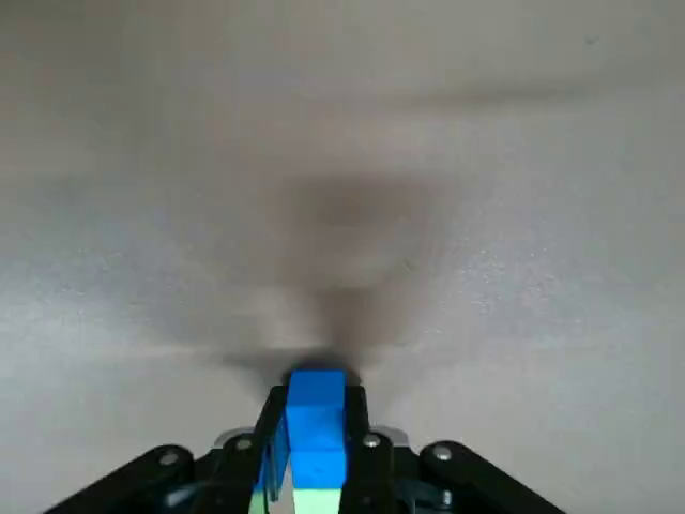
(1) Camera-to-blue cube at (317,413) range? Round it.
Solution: 13 cm
